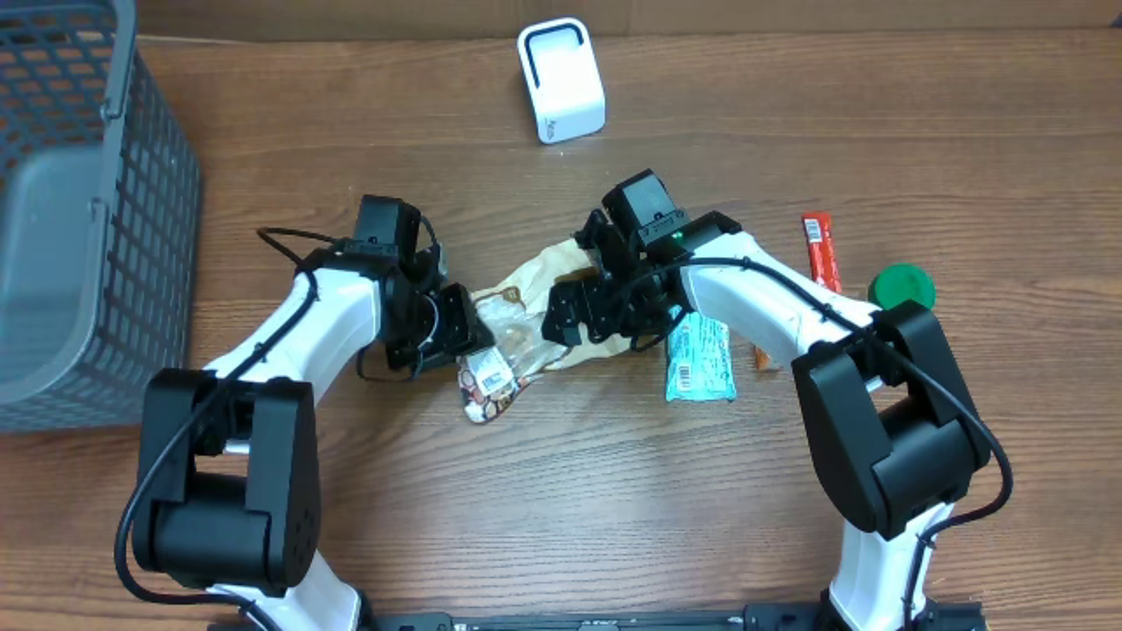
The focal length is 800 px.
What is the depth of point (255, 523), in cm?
46.0
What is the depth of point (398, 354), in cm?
83.2
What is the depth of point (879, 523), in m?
0.496
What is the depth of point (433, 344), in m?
0.808
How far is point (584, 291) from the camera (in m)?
0.819
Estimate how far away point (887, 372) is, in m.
0.537
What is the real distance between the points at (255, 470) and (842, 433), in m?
0.347
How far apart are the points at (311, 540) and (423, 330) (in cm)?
31.1
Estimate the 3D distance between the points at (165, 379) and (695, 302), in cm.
39.7
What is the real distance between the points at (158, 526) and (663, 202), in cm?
48.7
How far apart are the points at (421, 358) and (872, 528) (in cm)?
47.0
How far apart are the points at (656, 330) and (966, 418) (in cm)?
39.3
